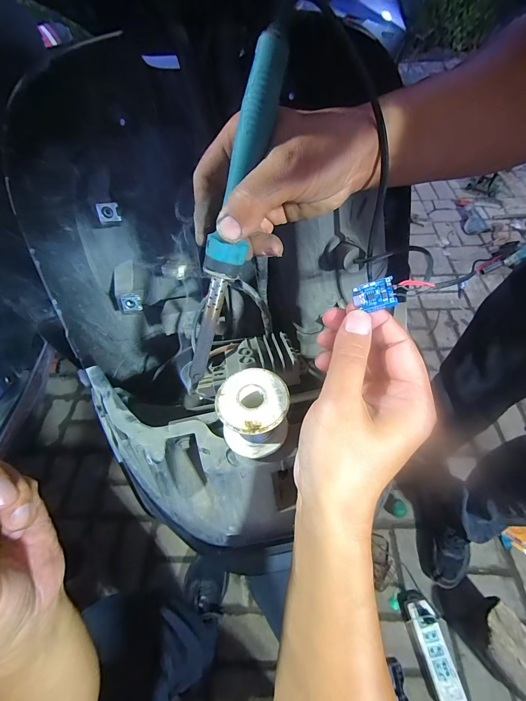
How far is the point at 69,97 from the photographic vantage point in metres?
0.207

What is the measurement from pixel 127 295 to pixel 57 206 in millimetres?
96

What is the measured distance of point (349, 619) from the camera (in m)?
0.181

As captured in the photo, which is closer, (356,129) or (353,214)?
(356,129)

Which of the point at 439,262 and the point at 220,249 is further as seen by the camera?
the point at 439,262

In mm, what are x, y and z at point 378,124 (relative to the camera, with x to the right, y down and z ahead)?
(72, -142, 188)

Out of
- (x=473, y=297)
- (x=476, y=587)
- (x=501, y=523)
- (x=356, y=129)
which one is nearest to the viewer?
(x=356, y=129)

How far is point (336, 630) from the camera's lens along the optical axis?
18.0 cm

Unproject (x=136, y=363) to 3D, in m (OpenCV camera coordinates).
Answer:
(-0.172, 0.018, 0.407)

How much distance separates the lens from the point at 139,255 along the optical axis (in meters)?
0.340

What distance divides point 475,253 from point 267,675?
169.7 centimetres

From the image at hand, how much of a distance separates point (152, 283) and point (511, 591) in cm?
108.3

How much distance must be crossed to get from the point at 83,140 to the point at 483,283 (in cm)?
150.3

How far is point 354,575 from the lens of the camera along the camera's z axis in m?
0.183

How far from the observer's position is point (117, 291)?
0.319m

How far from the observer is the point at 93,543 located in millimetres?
861

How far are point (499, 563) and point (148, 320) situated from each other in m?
1.042

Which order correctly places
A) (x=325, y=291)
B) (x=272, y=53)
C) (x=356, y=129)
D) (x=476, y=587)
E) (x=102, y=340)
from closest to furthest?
(x=272, y=53) → (x=356, y=129) → (x=325, y=291) → (x=102, y=340) → (x=476, y=587)

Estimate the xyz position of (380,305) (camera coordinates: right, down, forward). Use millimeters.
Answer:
(81, -31, 206)

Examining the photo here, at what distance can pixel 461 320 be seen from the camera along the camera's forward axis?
3.896ft

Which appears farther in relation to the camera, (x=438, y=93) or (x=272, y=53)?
(x=438, y=93)

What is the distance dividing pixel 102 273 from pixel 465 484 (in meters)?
0.849

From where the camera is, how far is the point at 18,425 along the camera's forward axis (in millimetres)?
812
